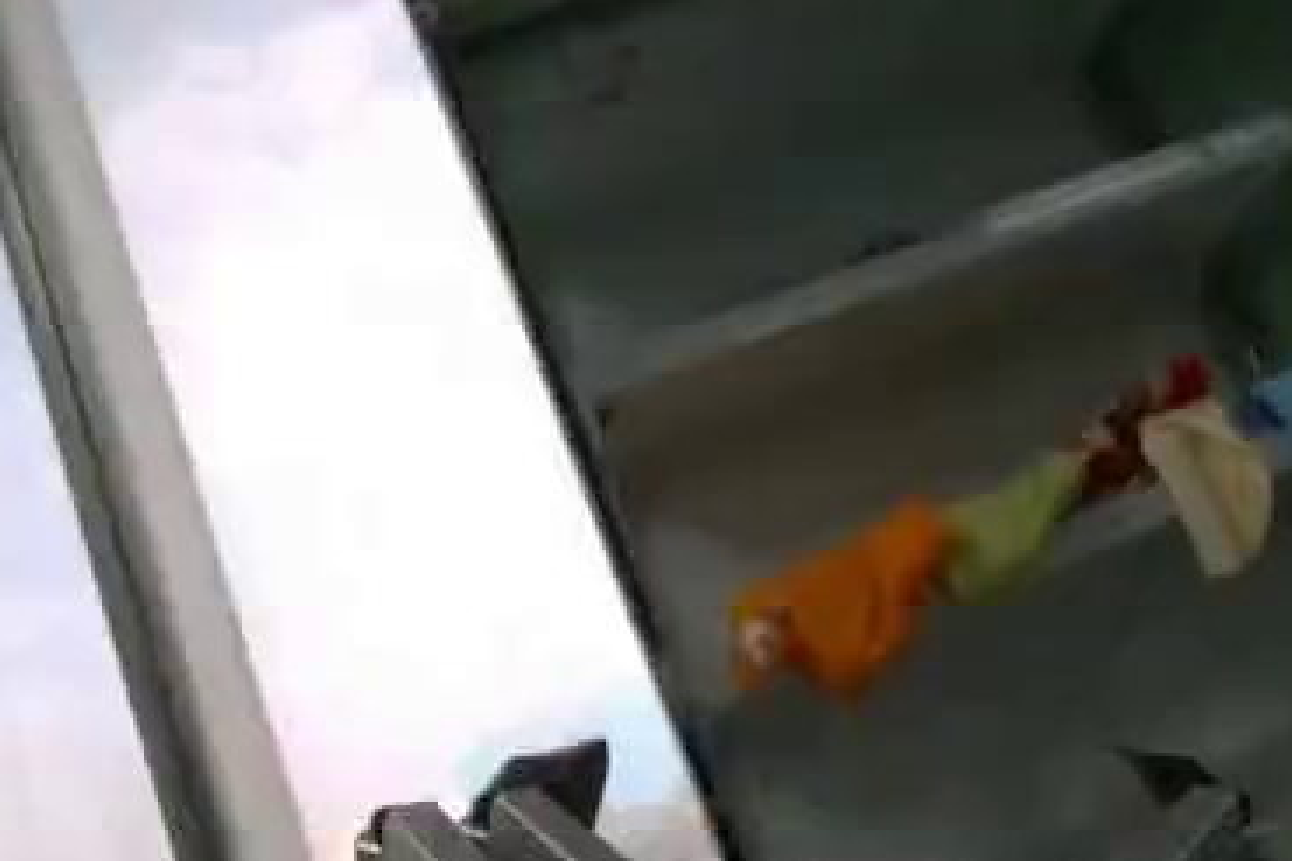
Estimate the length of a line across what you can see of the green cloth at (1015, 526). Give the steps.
Physical span ≈ 14.0 cm
Opposite edges: (949, 561), (1077, 494)
Span in pixels = sqrt((1077 - 949)^2 + (561 - 494)^2) = 144 px
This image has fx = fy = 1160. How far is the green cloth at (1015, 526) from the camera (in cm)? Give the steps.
Distance = focal length * physical span / span in pixels = 1160 * 14.0 / 144 = 112.8 cm
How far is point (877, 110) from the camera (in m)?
1.632
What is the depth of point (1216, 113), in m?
1.479
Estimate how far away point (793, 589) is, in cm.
111.5
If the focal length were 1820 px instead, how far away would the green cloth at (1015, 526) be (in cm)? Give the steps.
Distance = focal length * physical span / span in pixels = 1820 * 14.0 / 144 = 176.9 cm
